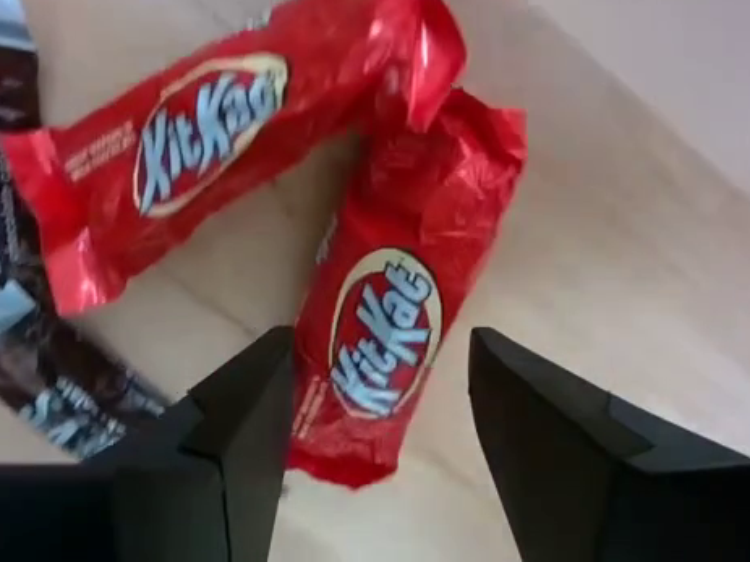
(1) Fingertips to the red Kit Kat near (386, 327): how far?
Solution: 1.4 cm
